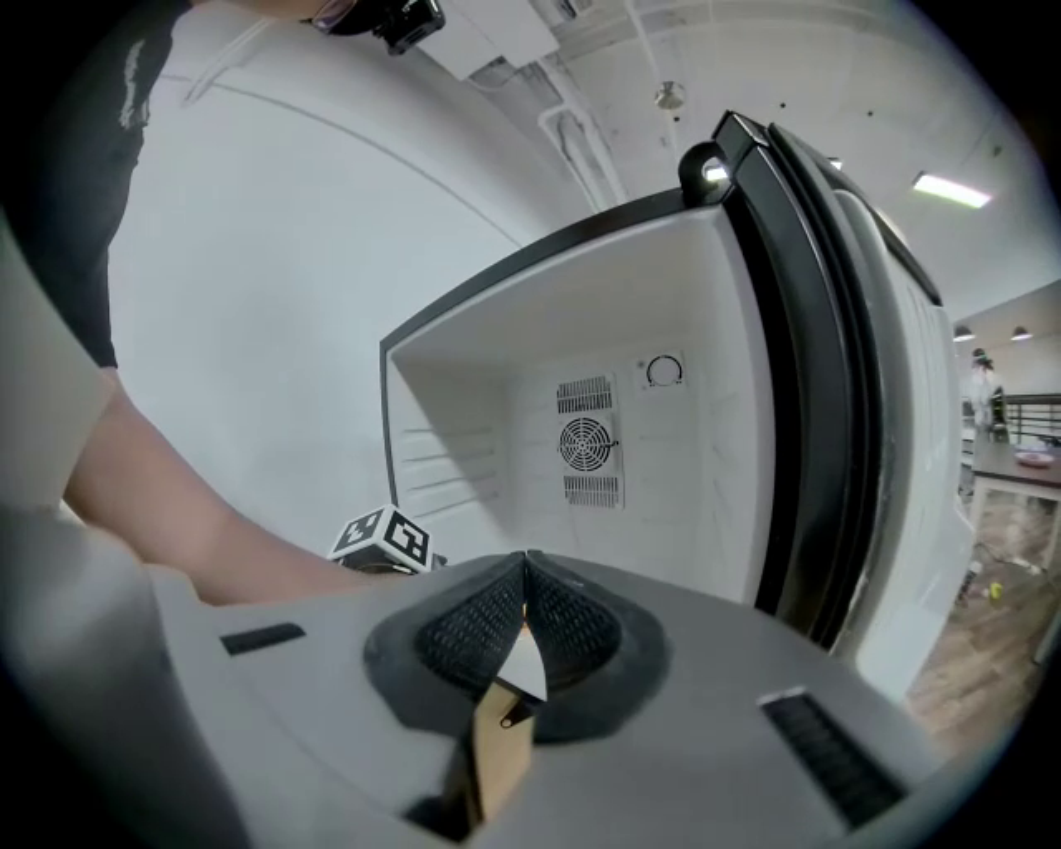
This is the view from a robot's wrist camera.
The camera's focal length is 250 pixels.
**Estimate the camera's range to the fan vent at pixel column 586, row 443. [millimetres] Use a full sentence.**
The distance from the camera to the fan vent at pixel column 586, row 443 comes out to 353mm.

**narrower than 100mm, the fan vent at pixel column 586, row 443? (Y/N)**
Y

